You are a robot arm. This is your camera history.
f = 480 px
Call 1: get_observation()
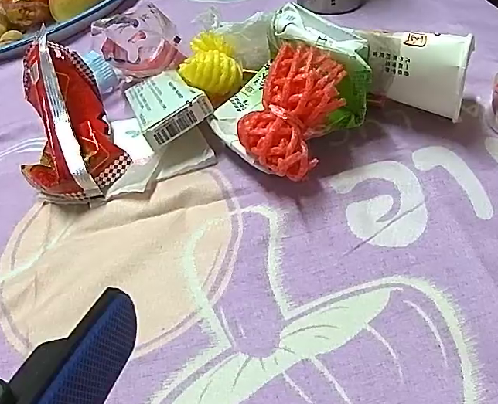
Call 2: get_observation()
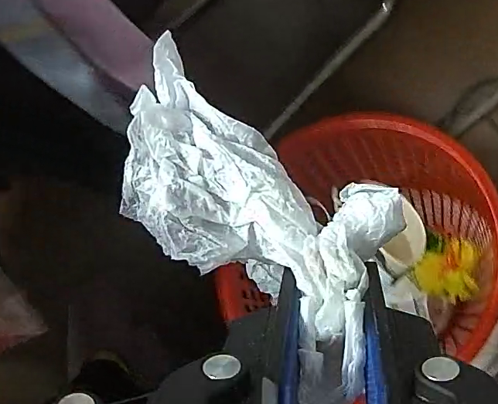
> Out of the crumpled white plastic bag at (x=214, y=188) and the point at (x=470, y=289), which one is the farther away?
point at (x=470, y=289)
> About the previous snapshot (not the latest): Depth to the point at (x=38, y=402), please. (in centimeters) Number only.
7.6
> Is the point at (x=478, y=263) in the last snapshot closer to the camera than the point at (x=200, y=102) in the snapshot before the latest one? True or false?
false
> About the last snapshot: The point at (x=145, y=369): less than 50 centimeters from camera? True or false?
false
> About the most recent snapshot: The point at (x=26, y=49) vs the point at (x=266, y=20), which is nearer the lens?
point at (x=26, y=49)
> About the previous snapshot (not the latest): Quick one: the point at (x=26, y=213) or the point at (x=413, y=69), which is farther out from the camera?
point at (x=26, y=213)
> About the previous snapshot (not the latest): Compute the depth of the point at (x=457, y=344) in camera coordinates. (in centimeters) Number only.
19.5
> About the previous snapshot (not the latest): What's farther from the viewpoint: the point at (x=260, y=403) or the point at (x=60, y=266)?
point at (x=60, y=266)
